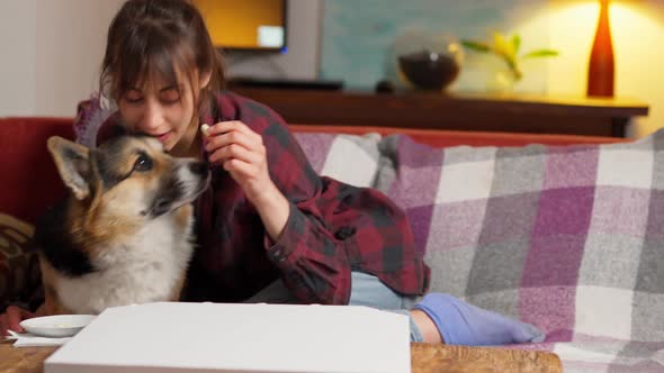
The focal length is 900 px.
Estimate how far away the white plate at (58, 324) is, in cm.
116.5
